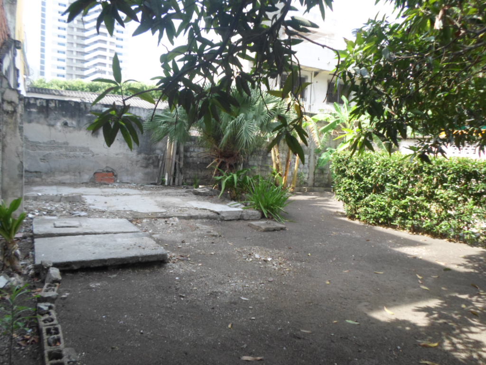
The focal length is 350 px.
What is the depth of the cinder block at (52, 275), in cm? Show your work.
Endpoints: (45, 278), (61, 278)
True size ≈ 20.4 cm
Apparent size = 61 - 45 = 16 px
Depth = focal length * true size / apparent size = 350 * 20.4 / 16 = 446.2 cm
